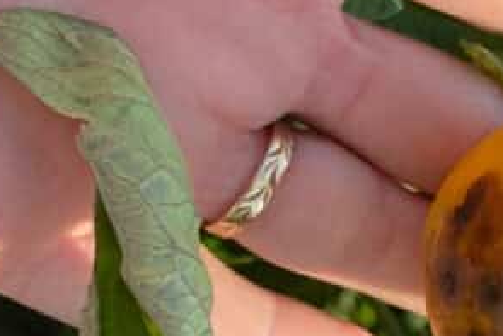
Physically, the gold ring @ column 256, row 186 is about 0.9 inches in length.
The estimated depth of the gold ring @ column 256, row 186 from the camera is 16.3 inches.
